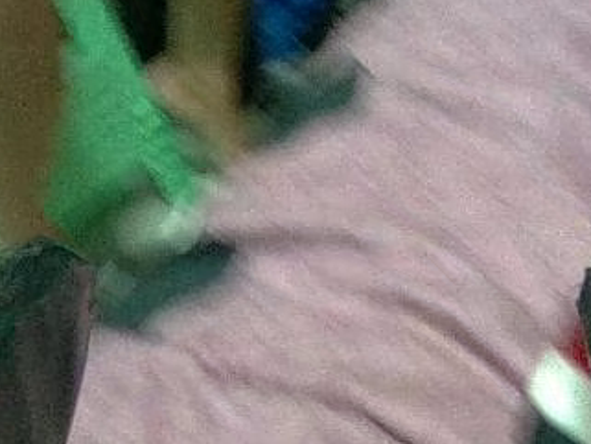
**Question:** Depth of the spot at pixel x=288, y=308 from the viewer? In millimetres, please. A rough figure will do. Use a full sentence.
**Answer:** The camera sees the spot at pixel x=288, y=308 at a depth of 261 mm.

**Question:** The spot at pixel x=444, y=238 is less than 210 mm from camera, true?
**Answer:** no

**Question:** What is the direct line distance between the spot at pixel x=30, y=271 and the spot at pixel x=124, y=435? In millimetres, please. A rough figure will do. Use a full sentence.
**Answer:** From the spot at pixel x=30, y=271 to the spot at pixel x=124, y=435 it is 156 mm.

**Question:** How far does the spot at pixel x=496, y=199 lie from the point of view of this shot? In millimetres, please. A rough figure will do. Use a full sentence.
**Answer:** The z-distance from the camera to the spot at pixel x=496, y=199 is 286 mm.

